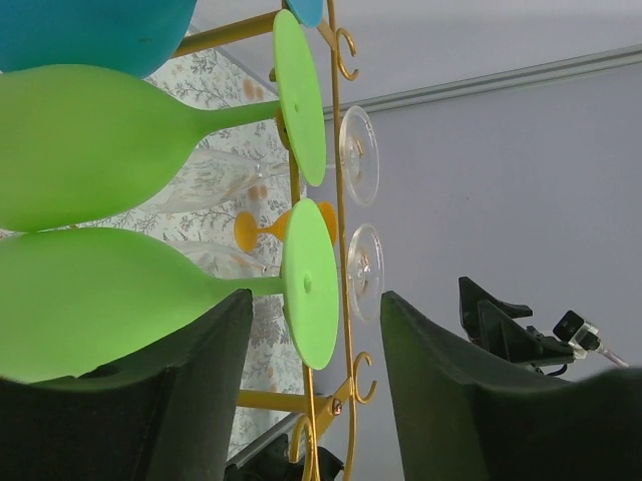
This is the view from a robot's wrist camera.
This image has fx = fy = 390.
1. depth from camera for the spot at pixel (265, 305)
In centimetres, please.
Maybe 78.4 centimetres.
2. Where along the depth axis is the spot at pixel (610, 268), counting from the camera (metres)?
It's about 0.791 metres away.
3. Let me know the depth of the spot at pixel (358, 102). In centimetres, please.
Looks like 97.8 centimetres.
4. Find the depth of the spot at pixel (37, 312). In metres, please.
That's 0.172 metres.
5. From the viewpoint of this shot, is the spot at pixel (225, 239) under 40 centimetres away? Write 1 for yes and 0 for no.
0
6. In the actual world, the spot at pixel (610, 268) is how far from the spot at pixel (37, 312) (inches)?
Straight line: 37.2 inches.
